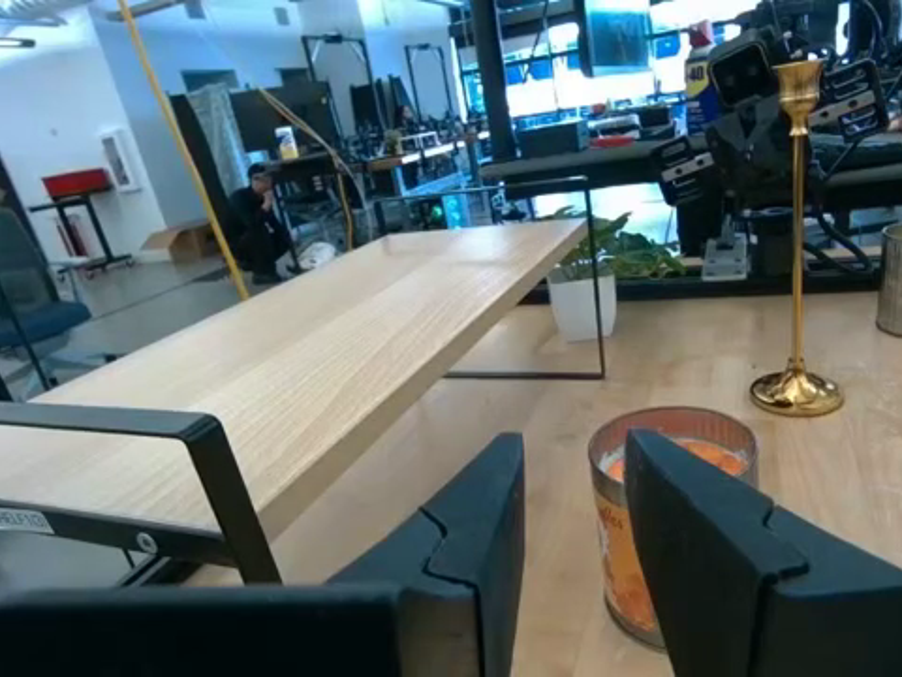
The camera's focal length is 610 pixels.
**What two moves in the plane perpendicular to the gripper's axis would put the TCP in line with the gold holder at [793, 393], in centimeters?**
19.8 centimeters to the right; 13.3 centimeters down

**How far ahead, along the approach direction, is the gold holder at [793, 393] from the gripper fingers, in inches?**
12.4 inches

